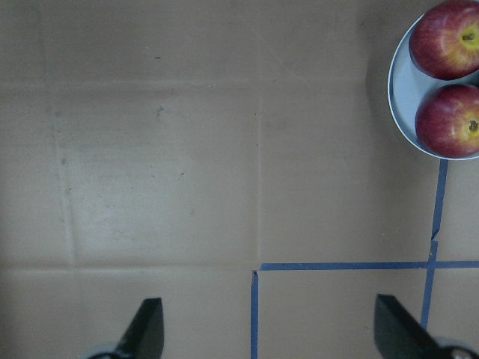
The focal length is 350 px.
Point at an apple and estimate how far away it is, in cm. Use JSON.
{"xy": [447, 112], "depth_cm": 35.9}
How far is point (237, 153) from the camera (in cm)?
43.3
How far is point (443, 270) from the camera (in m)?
0.466
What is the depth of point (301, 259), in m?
0.462
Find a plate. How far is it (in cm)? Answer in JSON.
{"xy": [408, 84], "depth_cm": 40.6}
